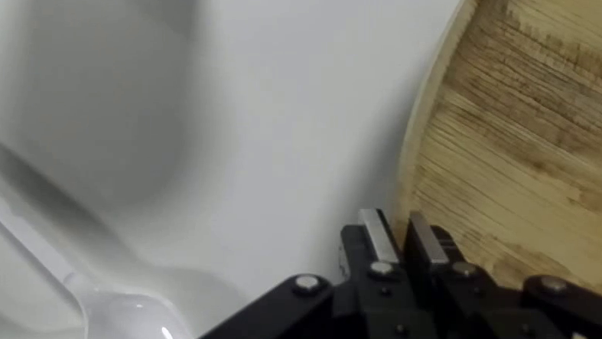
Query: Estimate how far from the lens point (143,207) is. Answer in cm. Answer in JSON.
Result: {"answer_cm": 19.9}
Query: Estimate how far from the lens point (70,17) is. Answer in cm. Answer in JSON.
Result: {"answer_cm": 18.3}
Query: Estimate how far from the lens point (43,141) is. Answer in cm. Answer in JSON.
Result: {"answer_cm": 18.7}
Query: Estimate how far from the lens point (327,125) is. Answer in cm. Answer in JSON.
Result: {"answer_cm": 21.3}
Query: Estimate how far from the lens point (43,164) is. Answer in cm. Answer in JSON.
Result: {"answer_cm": 18.8}
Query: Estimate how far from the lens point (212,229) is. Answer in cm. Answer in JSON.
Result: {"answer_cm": 20.8}
